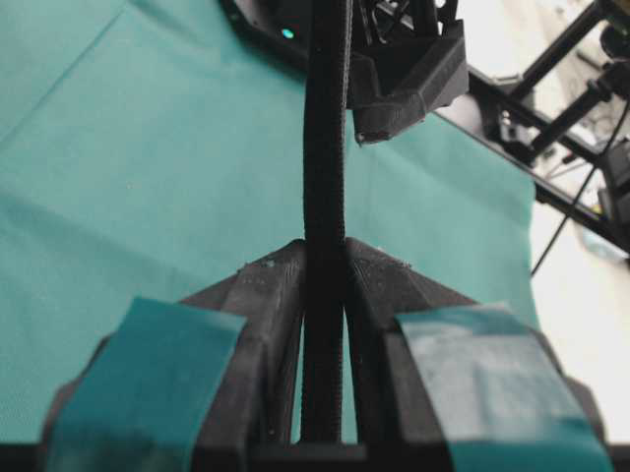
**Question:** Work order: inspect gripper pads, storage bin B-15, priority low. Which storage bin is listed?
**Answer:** B-15

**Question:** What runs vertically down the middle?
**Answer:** A black strap

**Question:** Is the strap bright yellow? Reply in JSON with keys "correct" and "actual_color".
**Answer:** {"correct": false, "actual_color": "black"}

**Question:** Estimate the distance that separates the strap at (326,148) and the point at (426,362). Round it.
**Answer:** 8 centimetres

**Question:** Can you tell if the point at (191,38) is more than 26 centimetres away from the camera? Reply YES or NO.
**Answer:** YES

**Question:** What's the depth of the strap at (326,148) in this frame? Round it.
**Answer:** 14 centimetres

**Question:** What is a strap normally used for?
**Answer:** Fastening or carrying things

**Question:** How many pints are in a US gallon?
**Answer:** There are 8 pints in a US gallon.

